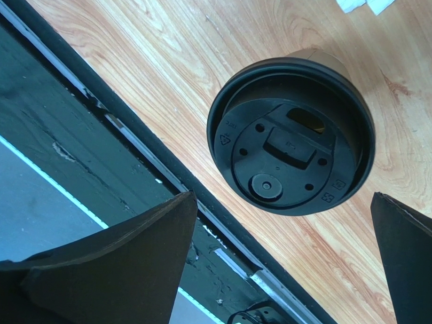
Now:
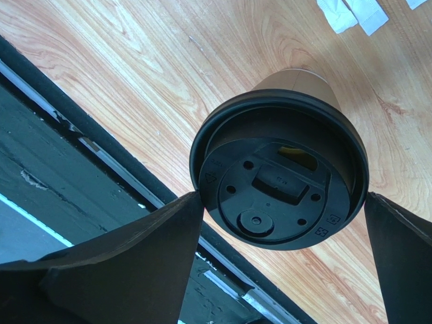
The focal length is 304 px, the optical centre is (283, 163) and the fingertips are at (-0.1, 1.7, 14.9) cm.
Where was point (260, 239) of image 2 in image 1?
[270, 203]
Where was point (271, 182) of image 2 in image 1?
[281, 147]
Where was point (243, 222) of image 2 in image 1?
[254, 186]
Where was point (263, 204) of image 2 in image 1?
[272, 168]
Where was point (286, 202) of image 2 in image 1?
[295, 166]
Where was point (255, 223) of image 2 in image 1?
[265, 188]
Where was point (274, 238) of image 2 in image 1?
[283, 203]
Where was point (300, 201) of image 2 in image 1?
[307, 166]
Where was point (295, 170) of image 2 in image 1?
[303, 134]
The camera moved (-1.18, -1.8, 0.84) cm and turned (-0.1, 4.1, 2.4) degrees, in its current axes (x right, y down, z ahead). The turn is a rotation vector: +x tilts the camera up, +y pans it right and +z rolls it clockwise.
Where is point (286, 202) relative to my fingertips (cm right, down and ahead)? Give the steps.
Same point in image 1: (295, 166)
Lens distortion: small
Corrected for the turn = (295, 166) rotated by (0.1, -4.1, -2.4) degrees = (273, 165)
Parallax in y = 165 - 202 = -37 px
Pixels from centre = 165 - 163 = 2 px
Depth = (focal length * move down - pixels from centre * move ahead) / parallax = (304 * (-1.8) - 2 * 0.84) / (-37) = (-547.2 - 1.68) / (-37) = -548.88 / (-37) = 14.8 cm
Right of the camera = (x - centre x) * depth / focal length = (286 - 283) * 14.8 / 304 = 0.1 cm
Down from the camera = (y - centre y) * depth / focal length = (202 - 163) * 14.8 / 304 = 1.9 cm
From the fingertips = (right, down, depth) - fingertips = (0.1, 1.9, 14.8) - (-0.1, 1.7, 14.9) = (0.2, 0.2, -0.1) cm
Would closing now pinch that exact spot? yes
